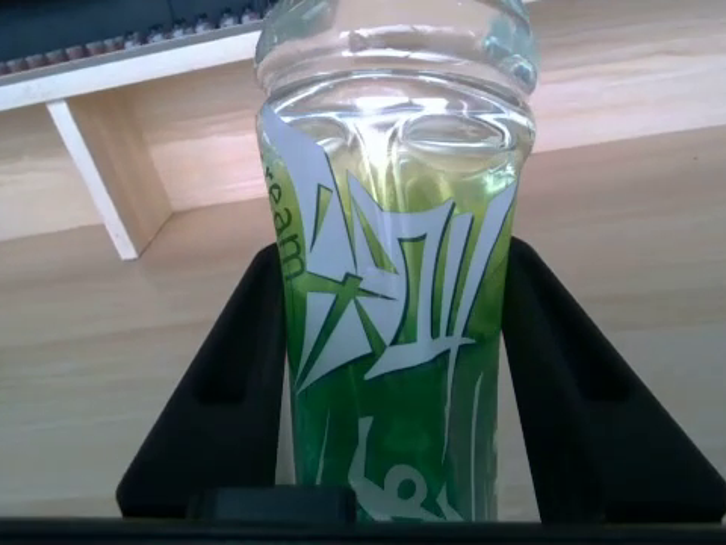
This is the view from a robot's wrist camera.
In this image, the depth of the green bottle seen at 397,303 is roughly 0.09 metres.
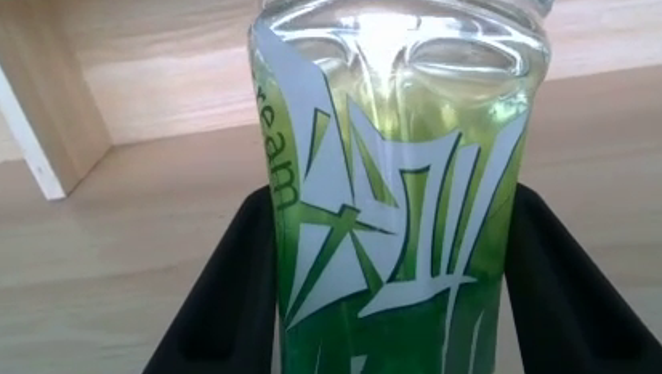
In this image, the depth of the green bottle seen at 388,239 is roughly 0.09 metres.
